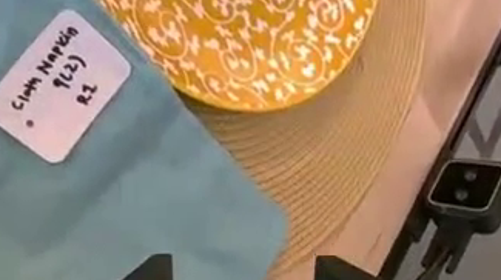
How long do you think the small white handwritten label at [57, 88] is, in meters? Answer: Estimated 0.054 m.
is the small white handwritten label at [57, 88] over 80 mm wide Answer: No
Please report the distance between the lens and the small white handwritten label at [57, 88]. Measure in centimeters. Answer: Estimated at 19.5 cm.
